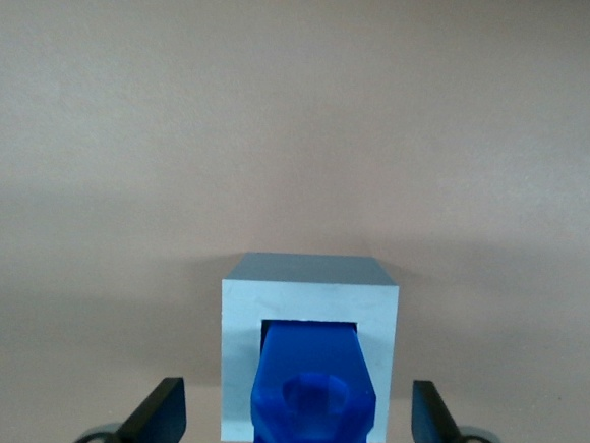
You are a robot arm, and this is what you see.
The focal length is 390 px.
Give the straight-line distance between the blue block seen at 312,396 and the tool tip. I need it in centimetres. 0.7 cm
